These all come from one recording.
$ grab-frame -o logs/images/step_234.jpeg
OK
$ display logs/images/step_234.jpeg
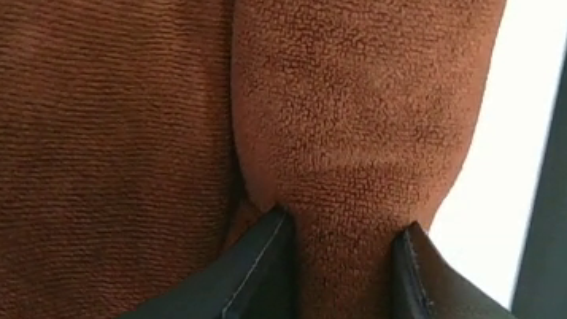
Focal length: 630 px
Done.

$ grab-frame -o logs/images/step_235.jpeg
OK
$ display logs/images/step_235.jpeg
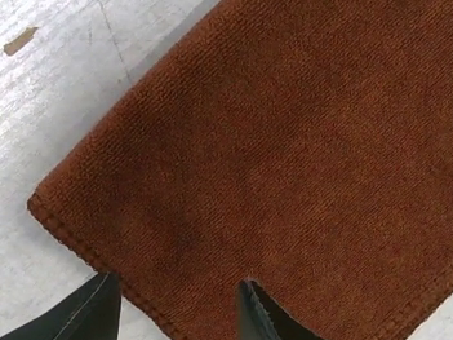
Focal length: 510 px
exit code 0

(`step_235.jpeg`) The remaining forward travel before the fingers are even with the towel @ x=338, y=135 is 6cm.
